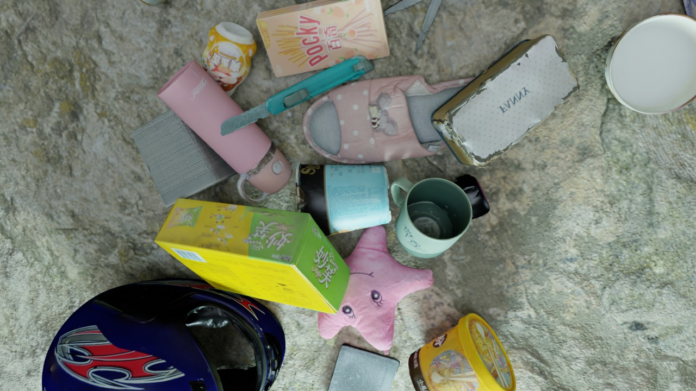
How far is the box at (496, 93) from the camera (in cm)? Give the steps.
Edges: (448, 147), (563, 54)
Actual span across the view ~ 18.0 cm
Apparent span = sqrt((563 - 448)**2 + (147 - 54)**2) = 148 px
Focal length ~ 500 px
Distance = focal length * actual span / apparent span = 500 * 18.0 / 148 = 60.8 cm
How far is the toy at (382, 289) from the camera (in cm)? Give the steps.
Edges: (386, 233), (320, 336)
Actual span across the view ~ 17.6 cm
Apparent span = sqrt((386 - 320)**2 + (336 - 233)**2) = 122 px
Distance = focal length * actual span / apparent span = 500 * 17.6 / 122 = 72.1 cm
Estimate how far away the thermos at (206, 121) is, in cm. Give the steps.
Edges: (176, 72), (276, 192)
Actual span across the view ~ 20.6 cm
Apparent span = sqrt((276 - 176)**2 + (192 - 72)**2) = 156 px
Distance = focal length * actual span / apparent span = 500 * 20.6 / 156 = 66.0 cm
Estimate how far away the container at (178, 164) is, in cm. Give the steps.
Edges: (164, 112), (203, 190)
Actual span across the view ~ 12.2 cm
Apparent span = sqrt((203 - 164)**2 + (190 - 112)**2) = 87 px
Distance = focal length * actual span / apparent span = 500 * 12.2 / 87 = 70.1 cm
